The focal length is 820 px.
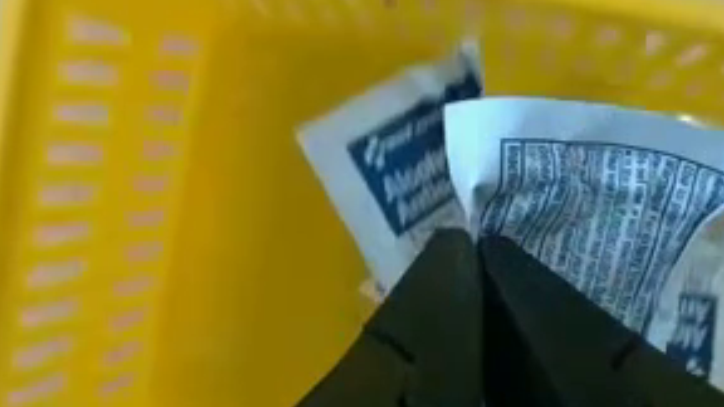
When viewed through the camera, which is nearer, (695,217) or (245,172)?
(695,217)

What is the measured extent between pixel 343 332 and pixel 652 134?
3.71 inches

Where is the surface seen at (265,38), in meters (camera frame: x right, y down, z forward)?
(-0.020, -0.035, 0.172)

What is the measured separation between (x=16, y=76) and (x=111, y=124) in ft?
0.09

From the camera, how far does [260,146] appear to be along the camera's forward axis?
0.18 meters

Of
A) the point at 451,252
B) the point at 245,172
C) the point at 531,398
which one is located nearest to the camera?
the point at 531,398

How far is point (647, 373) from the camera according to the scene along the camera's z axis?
0.226 feet

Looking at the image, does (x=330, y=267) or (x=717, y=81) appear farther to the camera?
(x=330, y=267)

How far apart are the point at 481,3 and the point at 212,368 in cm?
10.5

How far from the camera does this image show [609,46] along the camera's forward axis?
0.13 m

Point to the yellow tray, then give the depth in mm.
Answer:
(101, 174), 151 mm

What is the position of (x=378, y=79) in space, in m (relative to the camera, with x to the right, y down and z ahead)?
(0.004, -0.026, 0.171)

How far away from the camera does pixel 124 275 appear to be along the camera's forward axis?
16.6cm

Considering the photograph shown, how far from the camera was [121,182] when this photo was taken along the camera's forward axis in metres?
0.16

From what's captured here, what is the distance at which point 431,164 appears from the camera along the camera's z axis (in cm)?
14.7

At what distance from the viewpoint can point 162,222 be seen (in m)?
0.17

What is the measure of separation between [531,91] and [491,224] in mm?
63

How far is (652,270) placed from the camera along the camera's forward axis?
109 mm
